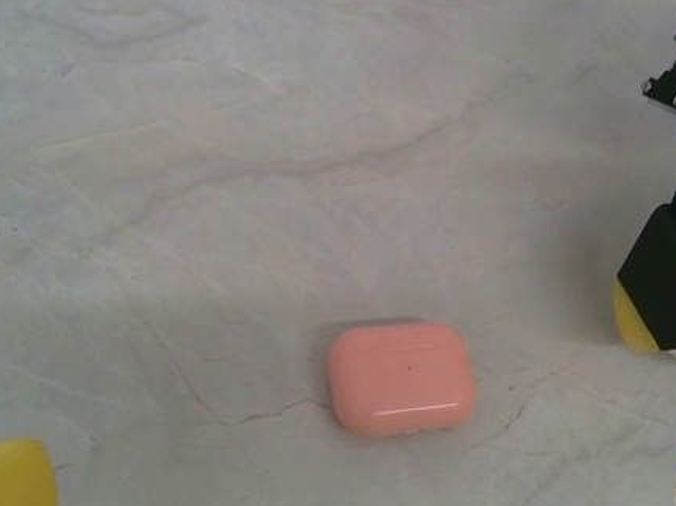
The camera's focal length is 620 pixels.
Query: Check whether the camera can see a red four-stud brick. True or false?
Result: false
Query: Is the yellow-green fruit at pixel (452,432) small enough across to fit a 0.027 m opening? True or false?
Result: not in frame
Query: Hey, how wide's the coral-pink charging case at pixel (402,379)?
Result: approx. 0.059 m
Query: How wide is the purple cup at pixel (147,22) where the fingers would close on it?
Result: not in view
